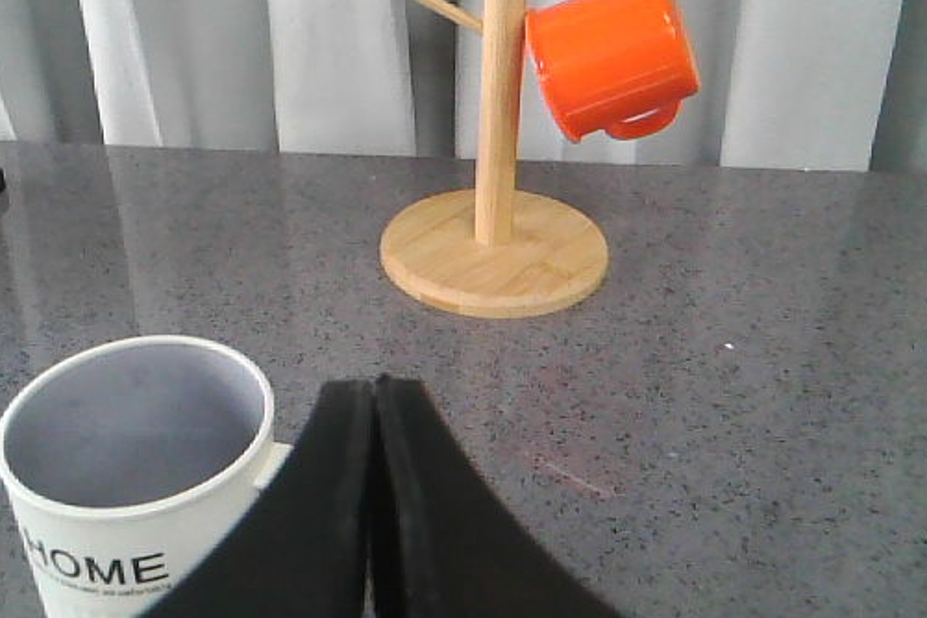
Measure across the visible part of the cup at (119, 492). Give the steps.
Real size ≈ 7.4 cm
Endpoints: (18, 526), (272, 441)
Size in the image = √((272 - 18)² + (526 - 441)²) = 268 px
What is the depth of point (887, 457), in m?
0.39
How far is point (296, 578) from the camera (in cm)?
7.0
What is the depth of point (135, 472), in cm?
32.6
